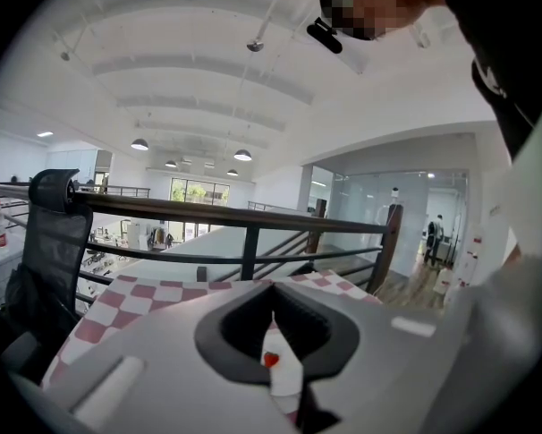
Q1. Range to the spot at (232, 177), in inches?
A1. 204.8 inches

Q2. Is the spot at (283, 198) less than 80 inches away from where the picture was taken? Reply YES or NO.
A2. NO

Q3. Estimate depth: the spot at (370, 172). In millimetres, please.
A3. 3285 millimetres

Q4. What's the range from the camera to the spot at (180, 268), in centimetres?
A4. 156.0 centimetres

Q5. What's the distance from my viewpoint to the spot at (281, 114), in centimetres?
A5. 312.0 centimetres

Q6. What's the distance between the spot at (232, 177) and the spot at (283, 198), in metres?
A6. 2.438 metres

